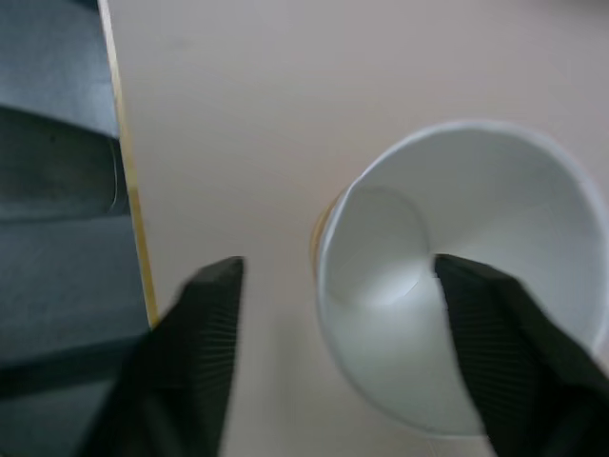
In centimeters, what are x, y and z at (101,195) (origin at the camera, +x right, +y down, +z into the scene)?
(-17.6, -2.9, 33.2)

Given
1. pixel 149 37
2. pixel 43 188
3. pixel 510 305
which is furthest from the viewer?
pixel 43 188

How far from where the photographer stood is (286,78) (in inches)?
6.95

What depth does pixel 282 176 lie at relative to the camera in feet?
0.58

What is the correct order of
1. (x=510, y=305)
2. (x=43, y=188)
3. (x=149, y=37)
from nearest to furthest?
(x=510, y=305)
(x=149, y=37)
(x=43, y=188)

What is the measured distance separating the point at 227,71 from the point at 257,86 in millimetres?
15

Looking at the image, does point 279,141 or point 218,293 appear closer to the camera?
point 218,293

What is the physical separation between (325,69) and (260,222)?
7.9 cm

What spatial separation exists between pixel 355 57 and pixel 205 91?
73 mm

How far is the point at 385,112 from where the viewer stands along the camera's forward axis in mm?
182

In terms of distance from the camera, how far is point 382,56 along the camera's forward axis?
0.18m

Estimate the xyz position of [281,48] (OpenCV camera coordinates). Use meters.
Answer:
(-0.009, -0.085, 0.176)

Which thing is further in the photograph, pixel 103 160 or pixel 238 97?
pixel 103 160

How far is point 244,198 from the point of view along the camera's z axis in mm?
175

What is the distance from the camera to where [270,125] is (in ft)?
0.58

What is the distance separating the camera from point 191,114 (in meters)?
0.17

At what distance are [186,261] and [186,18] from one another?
4.35 inches

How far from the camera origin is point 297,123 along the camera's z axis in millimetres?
177

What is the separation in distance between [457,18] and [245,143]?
0.12 metres

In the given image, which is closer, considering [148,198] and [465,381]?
[465,381]

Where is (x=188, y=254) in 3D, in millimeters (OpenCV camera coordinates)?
(-51, 12, 172)

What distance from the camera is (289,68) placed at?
176 mm
